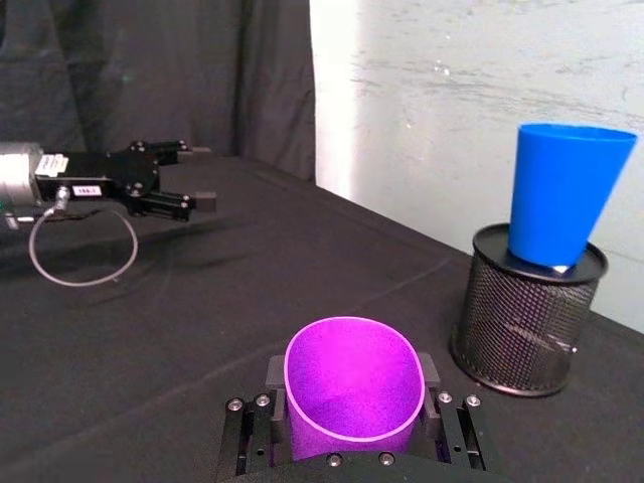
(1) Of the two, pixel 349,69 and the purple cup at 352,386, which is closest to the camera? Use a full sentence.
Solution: Weighing pixel 349,69 against the purple cup at 352,386 for camera distance, the nearer is the purple cup at 352,386.
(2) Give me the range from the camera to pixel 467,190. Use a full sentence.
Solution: Pixel 467,190 appears at a camera distance of 77.8 cm.
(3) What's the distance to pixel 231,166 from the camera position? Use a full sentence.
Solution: Pixel 231,166 sits 80.8 cm from the camera.
